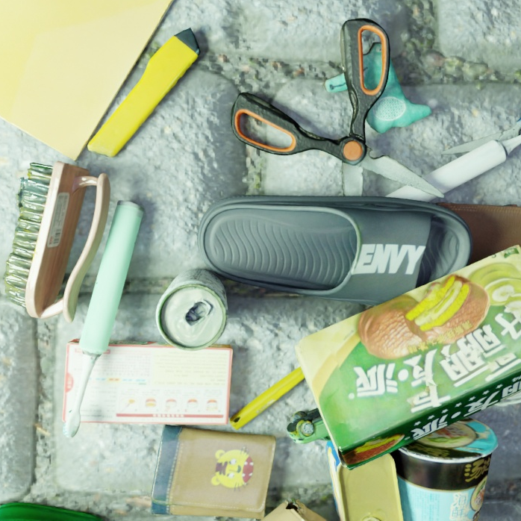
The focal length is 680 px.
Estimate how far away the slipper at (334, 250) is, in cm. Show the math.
Edge pixels: (199, 250), (472, 250)
Physical span across the line of sight ~ 25.8 cm
Span in pixels = 472 - 199 = 273 px
Depth = focal length * physical span / span in pixels = 680 * 25.8 / 273 = 64.3 cm
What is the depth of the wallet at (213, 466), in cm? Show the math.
Edge pixels: (155, 472), (271, 472)
Physical span across the line of sight ~ 11.6 cm
Span in pixels = 271 - 155 = 116 px
Depth = focal length * physical span / span in pixels = 680 * 11.6 / 116 = 68.0 cm
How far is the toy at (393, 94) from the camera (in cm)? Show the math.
Edge pixels: (372, 43), (429, 114)
Physical span across the line of sight ~ 9.3 cm
Span in pixels = sqrt((429 - 372)**2 + (114 - 43)**2) = 91 px
Depth = focal length * physical span / span in pixels = 680 * 9.3 / 91 = 69.5 cm
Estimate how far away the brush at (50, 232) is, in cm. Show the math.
Edge pixels: (71, 164), (42, 318)
Physical span across the line of sight ~ 14.4 cm
Span in pixels = sqrt((71 - 42)**2 + (318 - 164)**2) = 157 px
Depth = focal length * physical span / span in pixels = 680 * 14.4 / 157 = 62.4 cm
